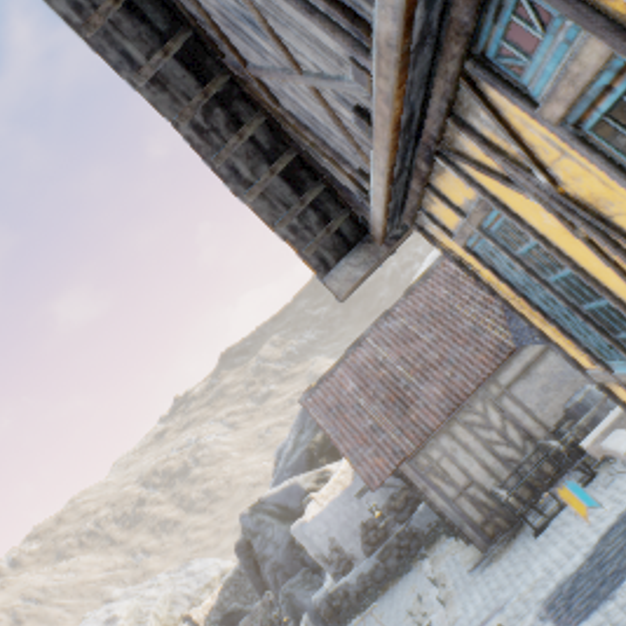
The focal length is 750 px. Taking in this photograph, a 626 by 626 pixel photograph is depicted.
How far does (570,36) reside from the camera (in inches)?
97.4

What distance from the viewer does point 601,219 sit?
358 centimetres

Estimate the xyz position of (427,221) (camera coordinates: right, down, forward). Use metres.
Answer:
(0.89, -0.79, 6.37)

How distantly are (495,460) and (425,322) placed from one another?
4348 millimetres

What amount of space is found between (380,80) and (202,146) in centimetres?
308

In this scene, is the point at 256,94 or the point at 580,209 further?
the point at 256,94

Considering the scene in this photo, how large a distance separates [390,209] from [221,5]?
2.11 metres

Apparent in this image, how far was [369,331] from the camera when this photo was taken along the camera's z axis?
80.3 ft

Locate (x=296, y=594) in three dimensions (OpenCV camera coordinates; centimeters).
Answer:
(-109, 1198, 3503)

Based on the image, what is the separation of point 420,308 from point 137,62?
754 inches

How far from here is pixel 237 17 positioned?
419 cm

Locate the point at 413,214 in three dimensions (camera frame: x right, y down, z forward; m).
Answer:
(0.77, -0.84, 6.30)

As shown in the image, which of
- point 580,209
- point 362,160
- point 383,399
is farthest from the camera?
point 383,399

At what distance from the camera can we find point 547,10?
2.44 m

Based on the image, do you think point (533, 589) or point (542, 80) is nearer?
point (542, 80)

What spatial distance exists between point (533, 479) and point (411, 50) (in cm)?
1974

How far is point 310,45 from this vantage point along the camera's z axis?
362cm

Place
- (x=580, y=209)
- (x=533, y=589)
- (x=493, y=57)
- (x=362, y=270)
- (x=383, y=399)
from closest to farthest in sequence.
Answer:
(x=493, y=57), (x=580, y=209), (x=362, y=270), (x=533, y=589), (x=383, y=399)

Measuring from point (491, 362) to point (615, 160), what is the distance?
741 inches

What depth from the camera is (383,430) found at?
72.7 feet

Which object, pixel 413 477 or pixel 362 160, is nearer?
pixel 362 160

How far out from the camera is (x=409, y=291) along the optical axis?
24.5 meters

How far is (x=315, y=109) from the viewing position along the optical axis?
4.70 meters
